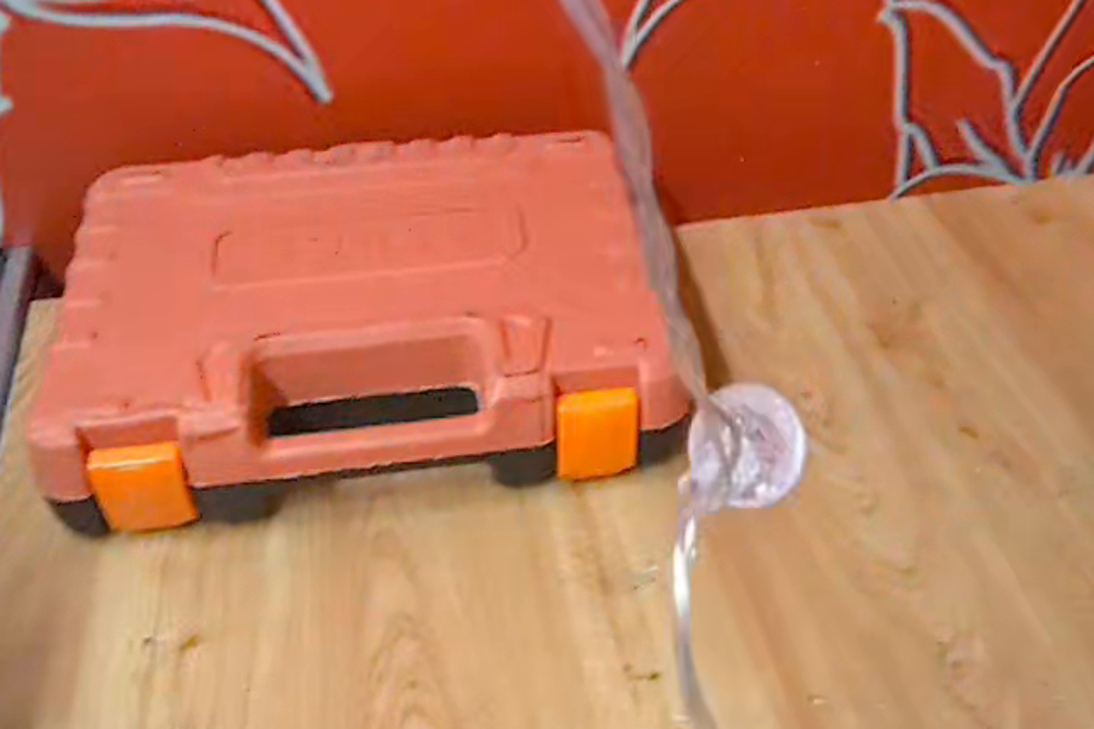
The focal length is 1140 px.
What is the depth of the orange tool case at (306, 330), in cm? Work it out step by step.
Physical span ≈ 25.6 cm
Edge pixels: (46, 357), (652, 295)
Span in pixels = √((652 - 46)² + (357 - 295)²) = 609 px
Depth = focal length · physical span / span in pixels = 1140 · 25.6 / 609 = 47.9 cm
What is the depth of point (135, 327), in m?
0.487
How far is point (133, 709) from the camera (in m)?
0.422
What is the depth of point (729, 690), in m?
0.435
